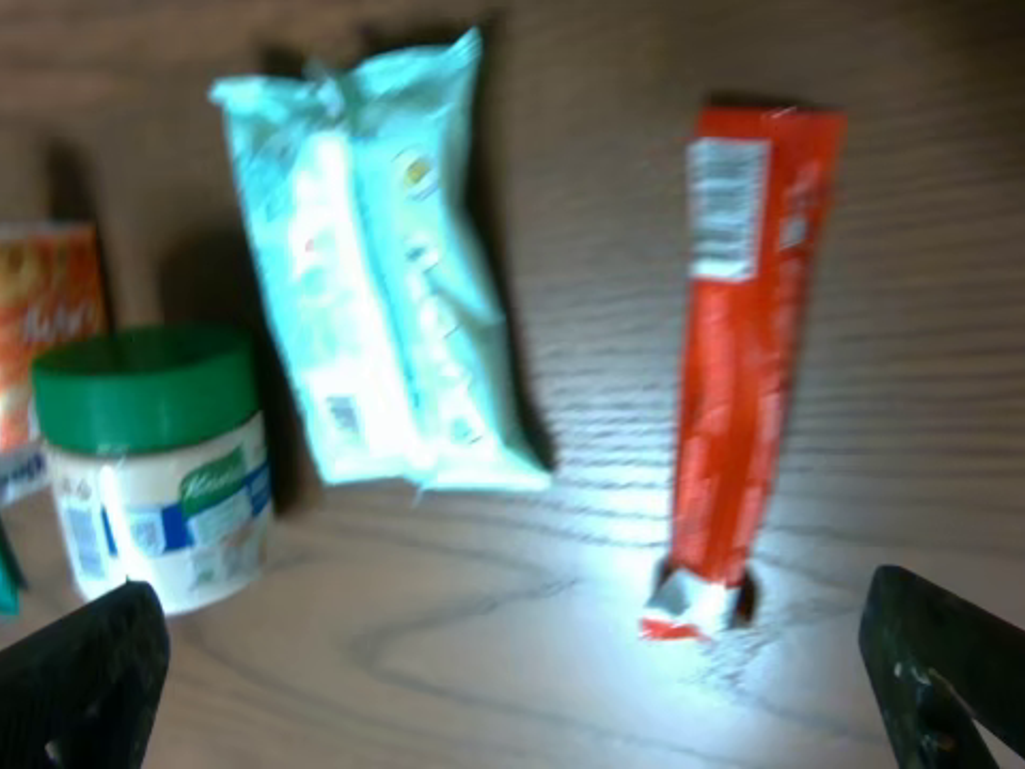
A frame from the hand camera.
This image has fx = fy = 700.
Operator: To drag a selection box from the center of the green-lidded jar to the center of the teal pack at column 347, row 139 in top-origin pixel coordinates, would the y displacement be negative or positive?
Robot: negative
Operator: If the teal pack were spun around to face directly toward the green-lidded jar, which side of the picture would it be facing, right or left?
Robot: left
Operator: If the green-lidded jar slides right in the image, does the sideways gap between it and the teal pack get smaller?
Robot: yes
